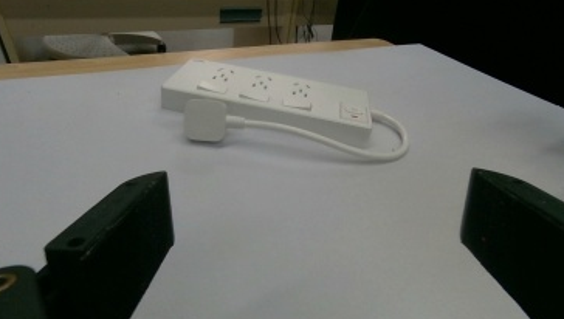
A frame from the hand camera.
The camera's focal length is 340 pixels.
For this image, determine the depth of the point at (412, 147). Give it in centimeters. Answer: approximately 35.4 centimeters
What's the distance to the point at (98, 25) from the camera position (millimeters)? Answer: approximately 1276 millimeters
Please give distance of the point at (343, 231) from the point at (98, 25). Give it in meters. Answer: approximately 1.389 meters
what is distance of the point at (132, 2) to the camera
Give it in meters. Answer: approximately 1.290 meters
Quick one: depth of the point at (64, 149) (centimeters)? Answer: approximately 27.6 centimeters
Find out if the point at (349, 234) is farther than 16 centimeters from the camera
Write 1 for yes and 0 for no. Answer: 1
